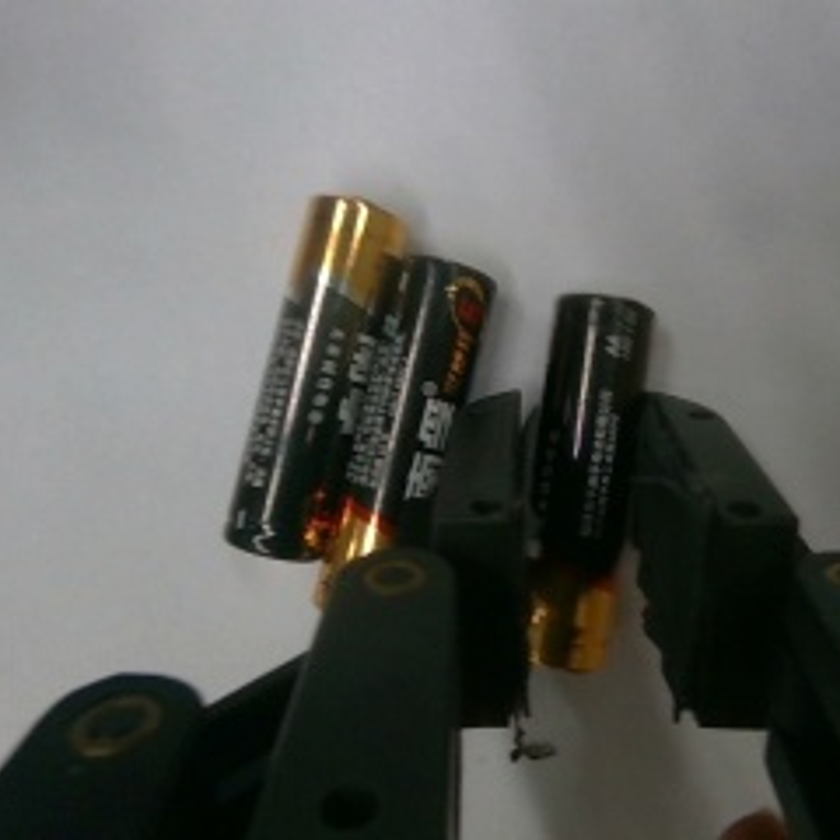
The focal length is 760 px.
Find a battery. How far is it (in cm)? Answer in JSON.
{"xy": [351, 253], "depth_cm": 10.1}
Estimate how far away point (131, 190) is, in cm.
11.6
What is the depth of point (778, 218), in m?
0.112
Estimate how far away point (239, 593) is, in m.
0.113
